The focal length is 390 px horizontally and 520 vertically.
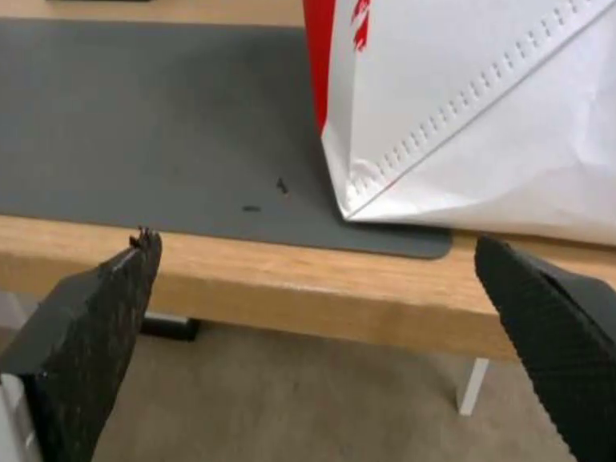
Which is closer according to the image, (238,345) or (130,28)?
(130,28)

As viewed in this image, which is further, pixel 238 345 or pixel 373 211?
pixel 238 345

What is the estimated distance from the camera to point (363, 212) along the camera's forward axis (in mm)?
225

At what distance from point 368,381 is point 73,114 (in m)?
0.962

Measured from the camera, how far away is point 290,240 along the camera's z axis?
0.222 m

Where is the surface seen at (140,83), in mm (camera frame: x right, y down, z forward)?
(-168, -111, 384)

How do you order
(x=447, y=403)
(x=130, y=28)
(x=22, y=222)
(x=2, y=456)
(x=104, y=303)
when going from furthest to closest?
(x=447, y=403), (x=130, y=28), (x=22, y=222), (x=104, y=303), (x=2, y=456)

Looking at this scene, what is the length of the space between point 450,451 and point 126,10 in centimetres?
103.3

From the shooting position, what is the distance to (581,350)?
3.38 inches

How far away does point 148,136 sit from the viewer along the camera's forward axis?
11.93 inches

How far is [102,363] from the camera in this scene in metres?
0.088

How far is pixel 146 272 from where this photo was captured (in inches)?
4.45

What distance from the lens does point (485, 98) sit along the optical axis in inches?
7.50

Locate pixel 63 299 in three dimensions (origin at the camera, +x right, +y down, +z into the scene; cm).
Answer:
(-5.6, 1.2, 8.5)

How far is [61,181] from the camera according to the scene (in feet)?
0.845

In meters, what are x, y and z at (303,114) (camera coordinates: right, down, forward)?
(-0.004, -0.075, 0.335)

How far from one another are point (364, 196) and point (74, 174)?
19.9cm

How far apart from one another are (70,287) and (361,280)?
14.7 cm

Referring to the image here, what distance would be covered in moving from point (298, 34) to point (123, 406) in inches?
36.59

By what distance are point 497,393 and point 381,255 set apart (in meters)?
1.074

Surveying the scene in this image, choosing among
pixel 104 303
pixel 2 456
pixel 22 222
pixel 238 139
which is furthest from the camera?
pixel 238 139

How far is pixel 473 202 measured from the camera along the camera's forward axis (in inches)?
8.32

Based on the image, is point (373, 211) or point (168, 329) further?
point (168, 329)
